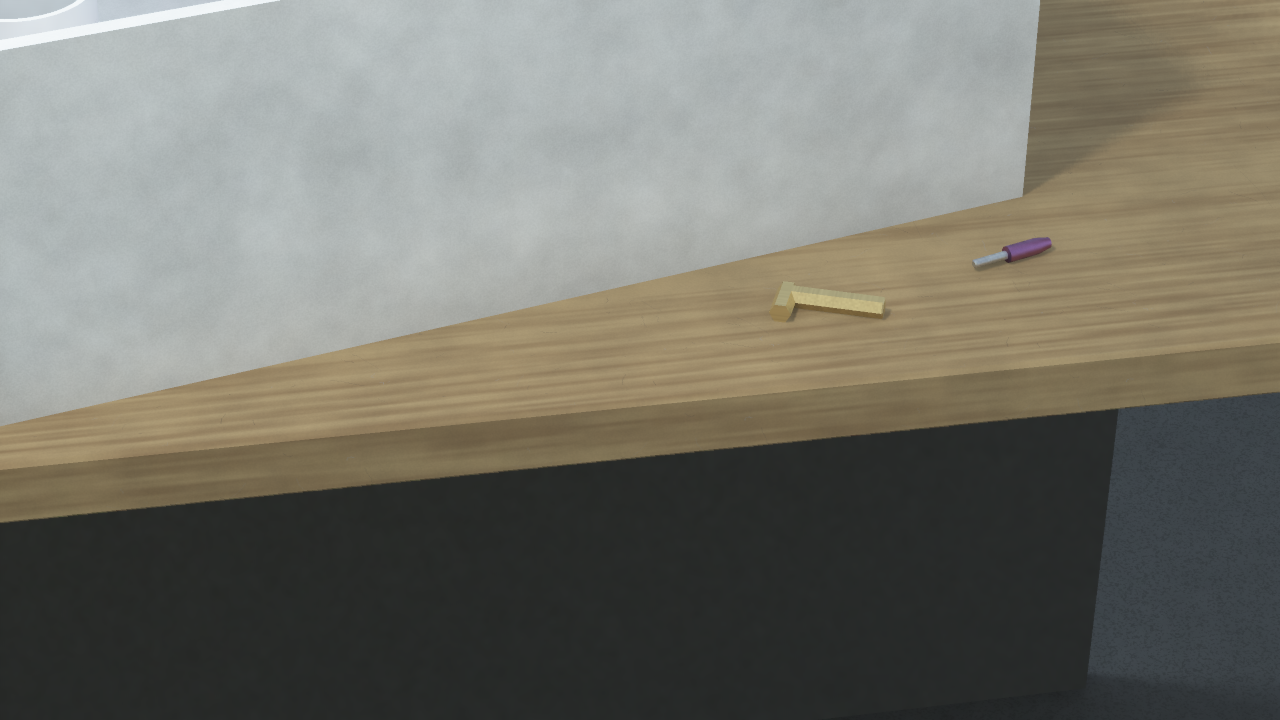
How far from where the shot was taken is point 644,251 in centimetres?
125.6

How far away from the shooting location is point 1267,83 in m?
1.426

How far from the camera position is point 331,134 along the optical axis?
3.805ft

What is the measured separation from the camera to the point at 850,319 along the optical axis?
123.9 cm

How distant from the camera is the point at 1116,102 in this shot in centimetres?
140.9

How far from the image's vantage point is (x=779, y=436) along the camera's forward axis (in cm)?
120.7

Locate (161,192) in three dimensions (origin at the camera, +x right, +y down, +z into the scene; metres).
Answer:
(-0.194, -0.068, 1.141)

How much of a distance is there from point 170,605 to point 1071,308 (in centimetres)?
98.2

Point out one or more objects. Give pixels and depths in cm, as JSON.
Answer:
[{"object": "plug", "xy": [1016, 251], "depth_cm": 127.5}]

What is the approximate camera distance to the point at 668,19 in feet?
3.929

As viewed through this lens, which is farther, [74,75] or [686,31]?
[686,31]

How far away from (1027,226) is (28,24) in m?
0.468

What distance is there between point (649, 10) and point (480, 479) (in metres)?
0.884

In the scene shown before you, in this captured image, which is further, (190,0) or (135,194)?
(190,0)

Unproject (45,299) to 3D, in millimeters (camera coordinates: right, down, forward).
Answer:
(-242, -25, 1145)

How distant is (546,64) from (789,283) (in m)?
0.153

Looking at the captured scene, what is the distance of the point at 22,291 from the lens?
1139 millimetres

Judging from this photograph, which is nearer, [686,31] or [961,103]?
[686,31]
